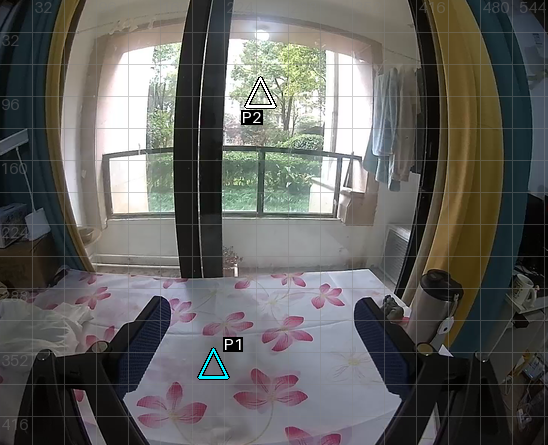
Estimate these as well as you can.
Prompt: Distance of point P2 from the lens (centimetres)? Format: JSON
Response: {"estimate_cm": 62.6}

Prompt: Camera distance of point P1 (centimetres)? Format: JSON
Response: {"estimate_cm": 32.7}

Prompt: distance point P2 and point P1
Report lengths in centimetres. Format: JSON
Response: {"estimate_cm": 70.2}

